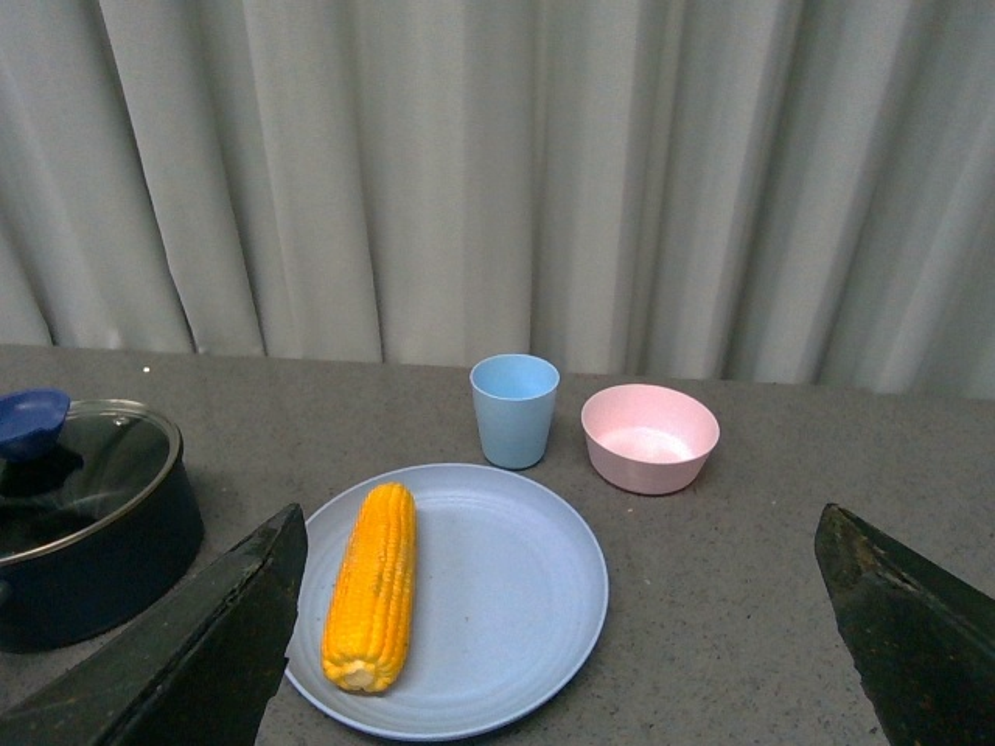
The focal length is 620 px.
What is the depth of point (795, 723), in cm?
35.6
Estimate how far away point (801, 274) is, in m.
0.65
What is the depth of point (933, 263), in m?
0.60
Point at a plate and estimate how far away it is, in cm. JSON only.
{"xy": [513, 574], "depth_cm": 44.9}
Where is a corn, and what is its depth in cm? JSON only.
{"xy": [367, 625], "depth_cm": 35.9}
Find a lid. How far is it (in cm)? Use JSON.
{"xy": [47, 498], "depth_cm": 49.3}
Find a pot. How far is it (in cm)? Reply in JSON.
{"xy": [101, 527], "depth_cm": 37.7}
